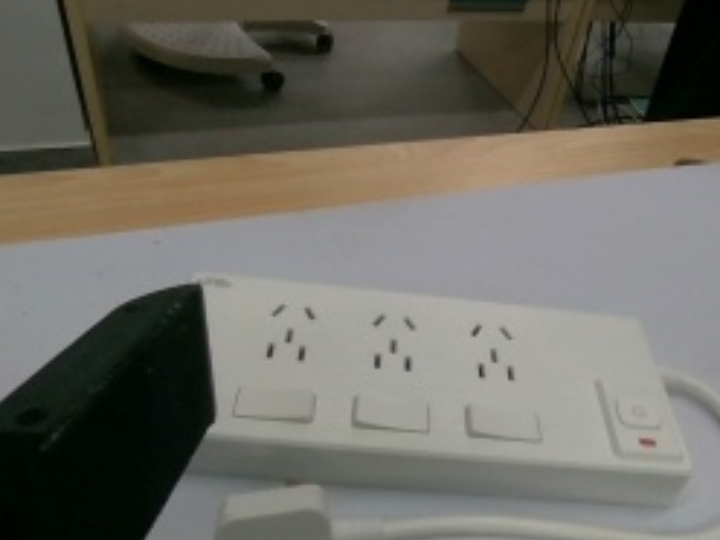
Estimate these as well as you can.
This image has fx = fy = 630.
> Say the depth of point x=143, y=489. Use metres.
Estimated at 0.081 m.
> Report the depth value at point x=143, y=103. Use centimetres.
About 171.4 cm.
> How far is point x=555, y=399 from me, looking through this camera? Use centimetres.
The depth is 25.5 cm.
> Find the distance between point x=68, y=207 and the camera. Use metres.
That's 0.394 m.
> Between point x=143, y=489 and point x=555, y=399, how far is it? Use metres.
approx 0.207 m
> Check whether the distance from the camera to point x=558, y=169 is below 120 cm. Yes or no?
yes
